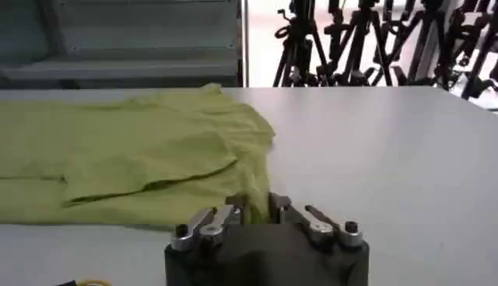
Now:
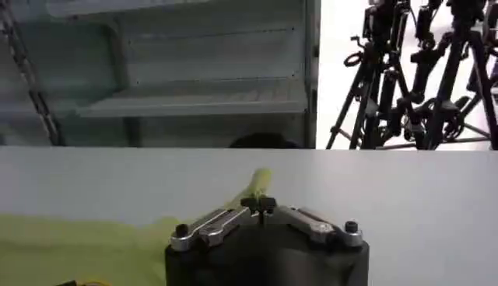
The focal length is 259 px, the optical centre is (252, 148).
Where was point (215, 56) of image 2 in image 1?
[156, 24]
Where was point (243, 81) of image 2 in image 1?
[183, 50]
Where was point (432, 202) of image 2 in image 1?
[288, 110]
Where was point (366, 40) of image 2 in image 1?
[293, 15]
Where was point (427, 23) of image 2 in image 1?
[337, 1]
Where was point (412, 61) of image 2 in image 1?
[325, 32]
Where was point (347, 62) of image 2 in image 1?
[278, 34]
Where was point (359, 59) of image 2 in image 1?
[287, 31]
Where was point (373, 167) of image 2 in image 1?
[260, 95]
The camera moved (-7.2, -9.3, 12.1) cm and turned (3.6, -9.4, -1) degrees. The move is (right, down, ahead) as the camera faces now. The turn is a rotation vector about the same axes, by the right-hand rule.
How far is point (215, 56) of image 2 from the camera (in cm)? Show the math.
Match in image 1: (156, 24)
Lens distortion: small
Corrected for the turn = (156, 24) rotated by (-3.6, 9.4, 1) degrees = (206, 47)
Shift in x = 206 − 215 = -9 px, too small to triangulate
Depth by eye ≈ 119.1 cm
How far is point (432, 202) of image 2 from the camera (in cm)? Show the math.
Match in image 1: (288, 110)
Lens distortion: small
Corrected for the turn = (288, 110) rotated by (-3.6, 9.4, 1) degrees = (333, 126)
Shift in x = 333 − 432 = -99 px
Pixels from centre = 333 − 252 = 81 px
Depth = (focal length × move right − pixels from centre × move ahead) ÷ shift = (259 × (-7.2) − 81 × 12.1) ÷ (-99) = (-1864.8 − 980.1) ÷ (-99) = -2844.9 ÷ (-99) = 28.7 cm
